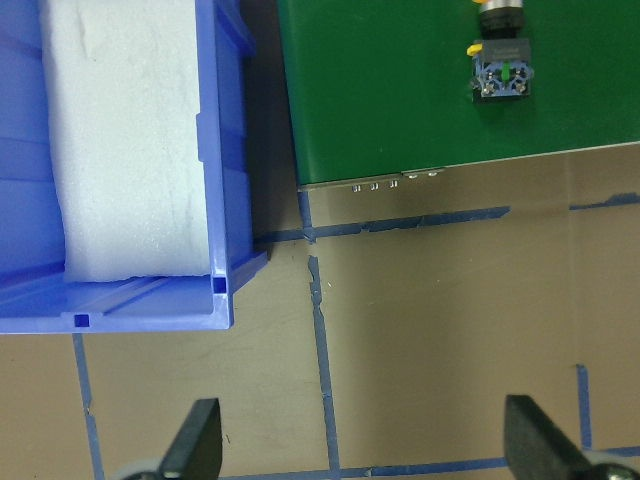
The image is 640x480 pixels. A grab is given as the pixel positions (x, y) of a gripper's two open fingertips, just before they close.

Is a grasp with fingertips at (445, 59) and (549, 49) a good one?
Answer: Yes

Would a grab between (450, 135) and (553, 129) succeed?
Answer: No

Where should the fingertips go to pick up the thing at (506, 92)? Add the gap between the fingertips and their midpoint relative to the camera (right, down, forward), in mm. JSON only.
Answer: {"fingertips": [[457, 91], [549, 55]], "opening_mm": 70, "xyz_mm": [132, -123, 339]}

